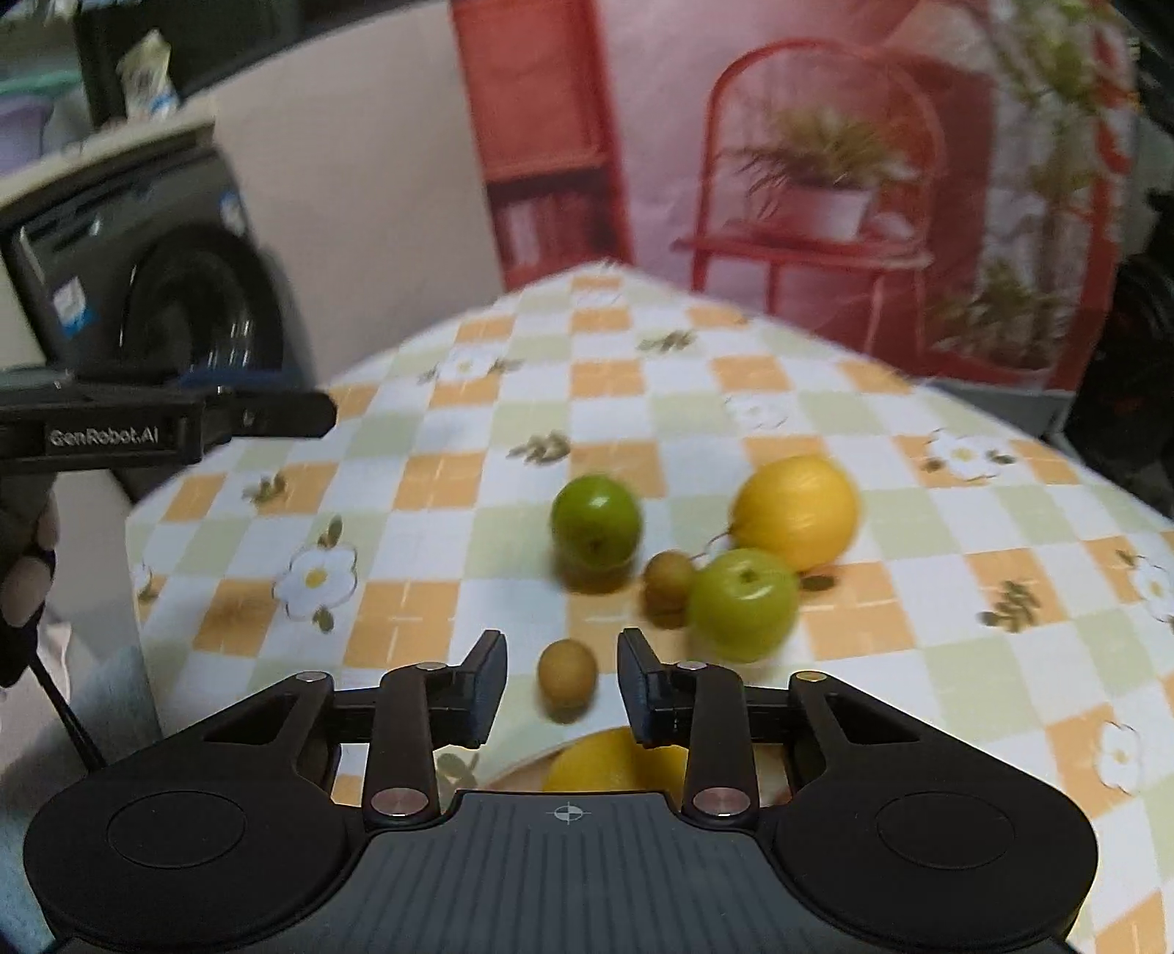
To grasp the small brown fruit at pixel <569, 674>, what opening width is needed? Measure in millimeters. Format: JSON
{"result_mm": 24}
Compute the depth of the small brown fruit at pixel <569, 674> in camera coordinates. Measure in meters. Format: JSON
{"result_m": 0.208}
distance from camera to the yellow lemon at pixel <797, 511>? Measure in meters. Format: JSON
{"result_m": 0.224}
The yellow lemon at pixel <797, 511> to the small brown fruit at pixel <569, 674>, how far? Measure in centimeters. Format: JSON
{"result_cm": 11.9}
